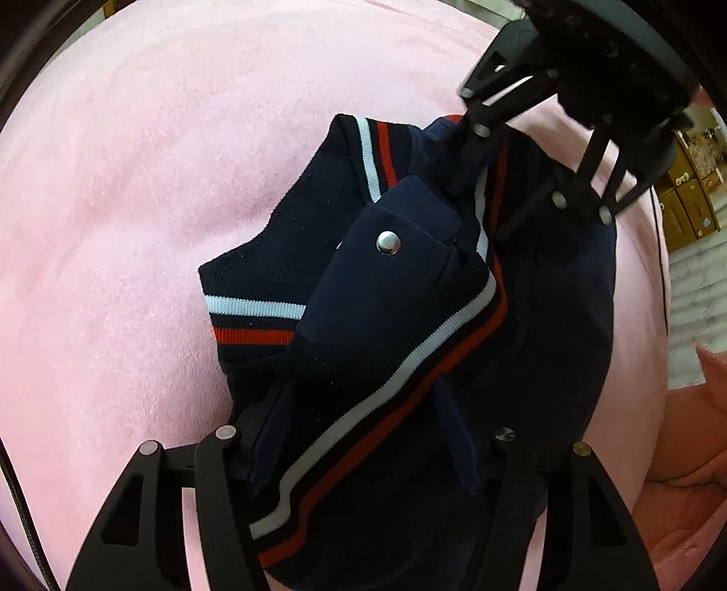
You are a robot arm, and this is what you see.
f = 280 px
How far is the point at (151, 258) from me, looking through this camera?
15.8 centimeters
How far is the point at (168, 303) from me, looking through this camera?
15.5 centimeters
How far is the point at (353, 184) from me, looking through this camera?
16.2 centimeters
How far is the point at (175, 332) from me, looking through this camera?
15.3 centimeters
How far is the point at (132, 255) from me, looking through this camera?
15.4 centimeters
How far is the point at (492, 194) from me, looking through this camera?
17.4 centimeters
